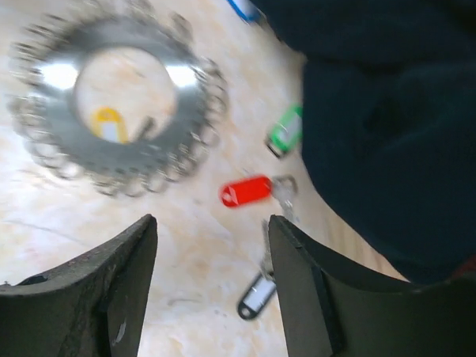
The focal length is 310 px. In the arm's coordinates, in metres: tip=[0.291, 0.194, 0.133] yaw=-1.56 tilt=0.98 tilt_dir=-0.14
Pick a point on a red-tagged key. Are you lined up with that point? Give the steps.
Red-tagged key: pixel (237, 193)
Going straight down, the gripper lands at: (185, 216)
Offset right in the image ≈ 0.045 m
Offset up in the image ≈ 0.021 m
Image right, in the arm's axes = (cos(yaw), sin(yaw)) = (cos(-1.56), sin(-1.56)) = (0.011, -1.000)
Image up, in the arm's axes = (-sin(yaw), cos(yaw)) = (1.000, 0.011)
Move = offset right × image right + offset up × image up = 0.045 × (0.011, -1.000) + 0.021 × (1.000, 0.011) = (0.021, -0.045) m
Goal = tip + move = (0.291, 0.194) + (0.021, -0.045) = (0.312, 0.149) m
Length of the move = √(0.021² + (-0.045)²) = 0.050 m
Lined up (within 0.02 m)? 0.050 ≥ 0.02, so no
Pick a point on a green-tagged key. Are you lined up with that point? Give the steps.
Green-tagged key: pixel (285, 134)
Going straight down, the gripper lands at: (185, 216)
Offset right in the image ≈ 0.090 m
Offset up in the image ≈ 0.075 m
Image right, in the arm's axes = (cos(yaw), sin(yaw)) = (cos(-1.56), sin(-1.56)) = (0.011, -1.000)
Image up, in the arm's axes = (-sin(yaw), cos(yaw)) = (1.000, 0.011)
Move = offset right × image right + offset up × image up = 0.090 × (0.011, -1.000) + 0.075 × (1.000, 0.011) = (0.076, -0.089) m
Goal = tip + move = (0.291, 0.194) + (0.076, -0.089) = (0.367, 0.105) m
Length of the move = √(0.076² + (-0.089)²) = 0.117 m
Lined up (within 0.02 m)? 0.117 ≥ 0.02, so no
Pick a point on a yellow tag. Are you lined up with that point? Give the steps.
Yellow tag: pixel (107, 124)
Going straight down, the gripper lands at: (185, 216)
Offset right in the image ≈ -0.066 m
Offset up in the image ≈ 0.076 m
Image right, in the arm's axes = (cos(yaw), sin(yaw)) = (cos(-1.56), sin(-1.56)) = (0.011, -1.000)
Image up, in the arm's axes = (-sin(yaw), cos(yaw)) = (1.000, 0.011)
Move = offset right × image right + offset up × image up = -0.066 × (0.011, -1.000) + 0.076 × (1.000, 0.011) = (0.075, 0.067) m
Goal = tip + move = (0.291, 0.194) + (0.075, 0.067) = (0.366, 0.261) m
Length of the move = √(0.075² + 0.067²) = 0.101 m
Lined up (within 0.02 m)? 0.101 ≥ 0.02, so no
